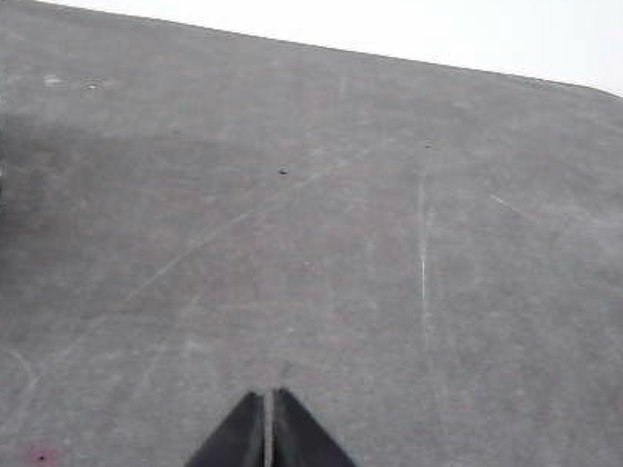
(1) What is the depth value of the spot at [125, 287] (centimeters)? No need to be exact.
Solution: I'd estimate 32 centimeters.
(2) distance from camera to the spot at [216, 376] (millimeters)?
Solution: It's roughly 288 millimeters from the lens.
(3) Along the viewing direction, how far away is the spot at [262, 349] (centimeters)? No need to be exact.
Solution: Its depth is about 31 centimeters.
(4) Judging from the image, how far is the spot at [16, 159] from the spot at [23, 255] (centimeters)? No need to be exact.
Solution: My estimate is 10 centimeters.
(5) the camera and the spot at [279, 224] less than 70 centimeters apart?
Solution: yes
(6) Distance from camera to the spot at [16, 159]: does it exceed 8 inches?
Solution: yes
